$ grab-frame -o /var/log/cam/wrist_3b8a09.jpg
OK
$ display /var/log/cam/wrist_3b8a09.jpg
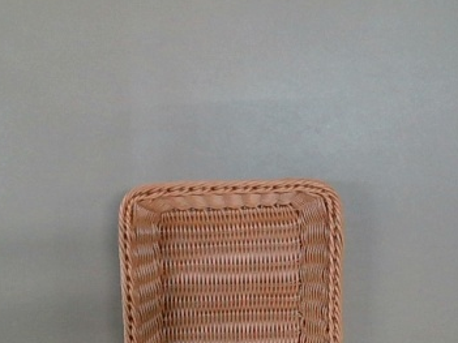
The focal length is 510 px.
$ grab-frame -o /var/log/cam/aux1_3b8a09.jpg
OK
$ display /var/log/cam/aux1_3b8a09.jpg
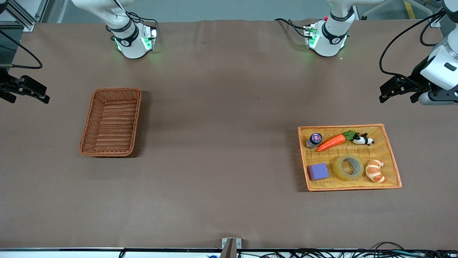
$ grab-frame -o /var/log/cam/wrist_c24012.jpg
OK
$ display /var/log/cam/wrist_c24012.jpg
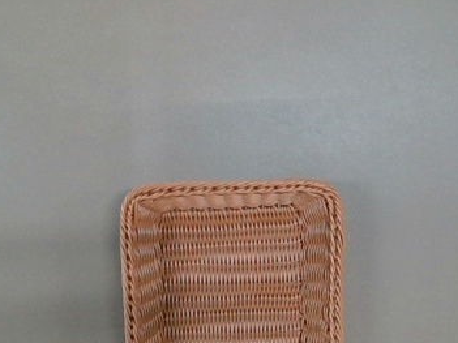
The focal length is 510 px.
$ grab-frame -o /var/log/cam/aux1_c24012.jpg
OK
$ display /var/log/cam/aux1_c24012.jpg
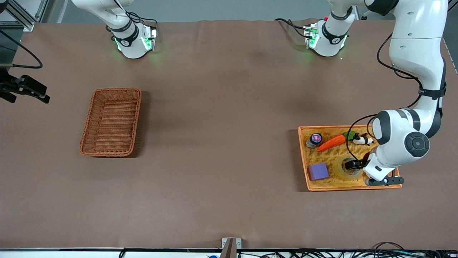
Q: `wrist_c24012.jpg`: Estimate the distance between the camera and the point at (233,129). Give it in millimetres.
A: Approximately 614 mm.
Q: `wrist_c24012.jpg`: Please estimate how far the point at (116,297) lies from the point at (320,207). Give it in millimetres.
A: Approximately 271 mm.
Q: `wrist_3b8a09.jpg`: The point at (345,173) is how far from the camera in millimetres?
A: Approximately 612 mm.
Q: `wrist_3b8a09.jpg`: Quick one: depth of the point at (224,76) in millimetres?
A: Approximately 613 mm.
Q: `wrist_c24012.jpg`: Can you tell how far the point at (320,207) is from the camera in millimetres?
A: Approximately 570 mm.
